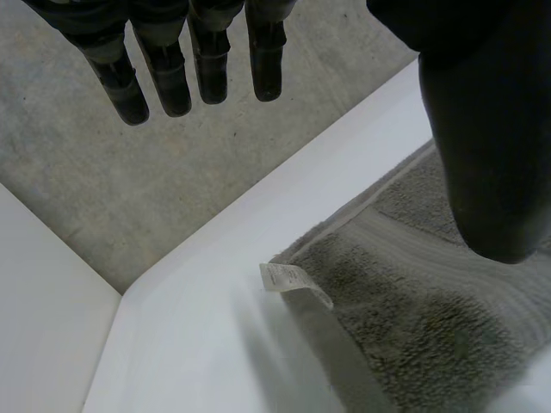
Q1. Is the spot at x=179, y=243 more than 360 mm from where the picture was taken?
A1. yep

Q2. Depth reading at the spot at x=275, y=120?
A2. Roughly 652 mm.

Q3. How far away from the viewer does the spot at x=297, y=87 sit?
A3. Roughly 650 mm from the viewpoint.

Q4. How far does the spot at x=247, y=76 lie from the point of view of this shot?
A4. That's 620 mm.

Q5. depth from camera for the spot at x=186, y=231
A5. Maybe 650 mm.

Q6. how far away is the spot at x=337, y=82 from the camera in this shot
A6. 670 mm, roughly.

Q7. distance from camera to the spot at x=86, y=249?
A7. Roughly 610 mm.

